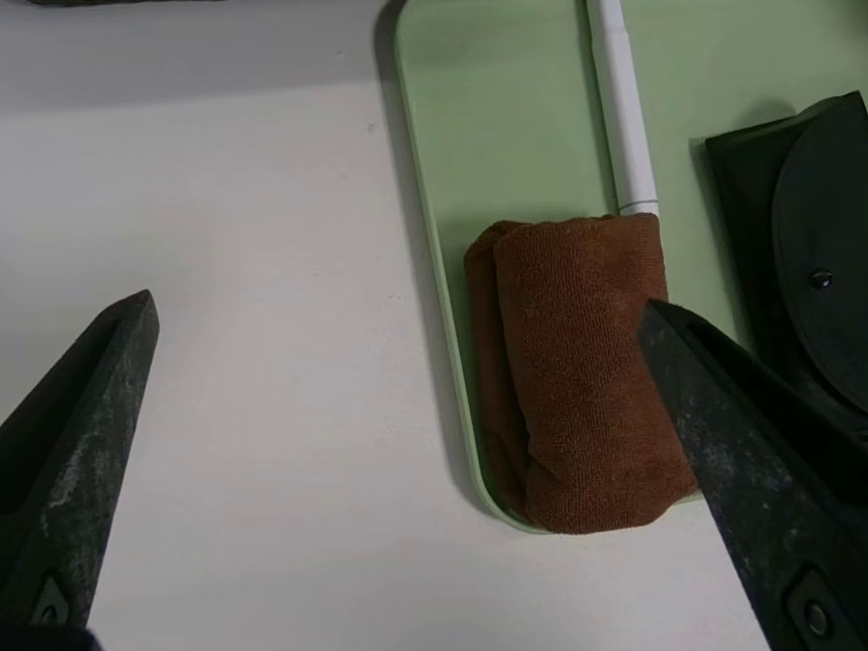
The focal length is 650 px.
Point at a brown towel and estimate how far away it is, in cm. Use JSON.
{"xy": [590, 469], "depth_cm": 25.1}
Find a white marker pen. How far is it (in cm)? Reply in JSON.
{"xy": [612, 47], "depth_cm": 32.0}
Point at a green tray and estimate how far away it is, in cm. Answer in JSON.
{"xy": [760, 42], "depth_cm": 35.2}
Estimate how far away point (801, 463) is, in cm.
8.1
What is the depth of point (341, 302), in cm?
29.8
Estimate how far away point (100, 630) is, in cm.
26.5
